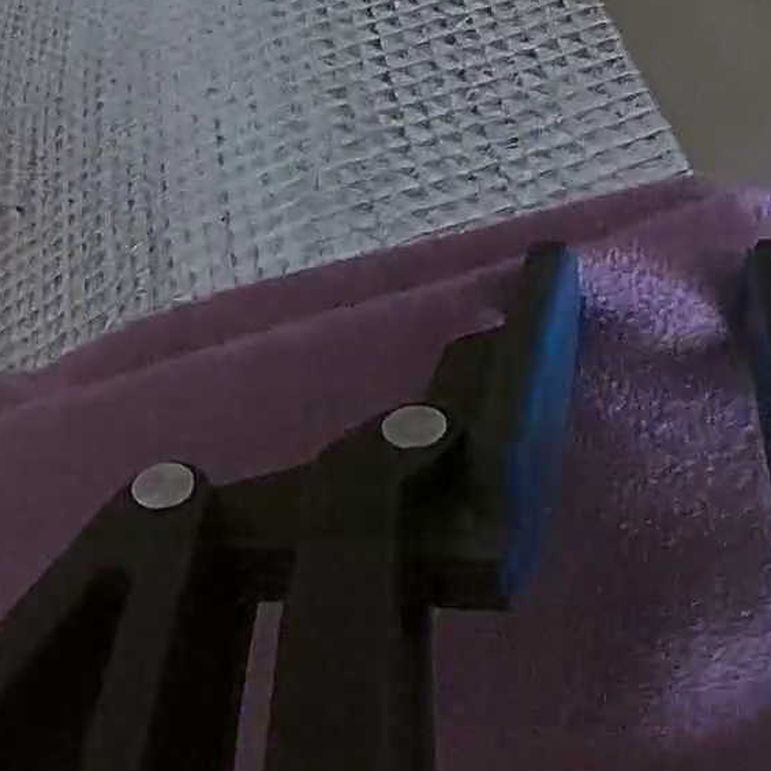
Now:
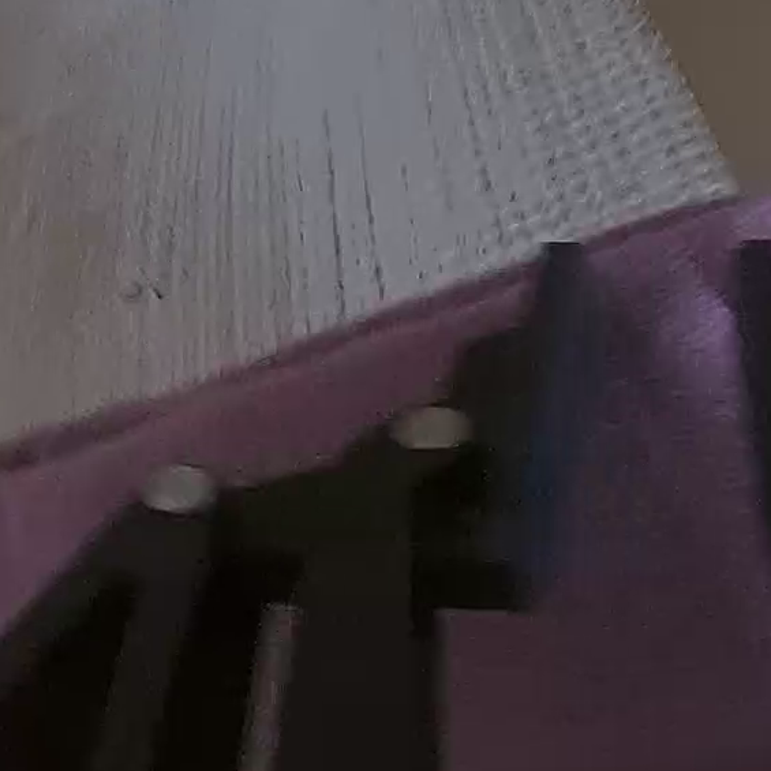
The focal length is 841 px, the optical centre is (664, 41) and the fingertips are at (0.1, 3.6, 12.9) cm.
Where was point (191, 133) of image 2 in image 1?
[58, 47]
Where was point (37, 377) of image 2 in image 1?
out of view
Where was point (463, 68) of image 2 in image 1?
out of view
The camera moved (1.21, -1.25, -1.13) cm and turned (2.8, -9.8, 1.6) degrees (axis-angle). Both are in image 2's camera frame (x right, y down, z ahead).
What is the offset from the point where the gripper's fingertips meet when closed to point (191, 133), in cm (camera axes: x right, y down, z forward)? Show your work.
Match in image 1: (58, 47)
Lens distortion: too large to triangulate
Depth ~ 22.5 cm
Right of the camera ~ -14.3 cm
Down from the camera ~ 2.8 cm
Offset = (right, down, depth) - fingertips = (-14.3, 2.8, 22.5) - (0.1, 3.6, 12.9) = (-14.4, -0.8, 9.6) cm
Between the fingers? no
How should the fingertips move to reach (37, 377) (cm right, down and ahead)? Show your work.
Match in image 1: out of view, so can't triangulate
Depth ~ 18.5 cm
Right of the camera ~ -18.9 cm
Down from the camera ~ 10.1 cm
Offset = (right, down, depth) - fingertips = (-18.9, 10.1, 18.5) - (0.1, 3.6, 12.9) = (-19.0, 6.5, 5.6) cm
Between the fingers? no
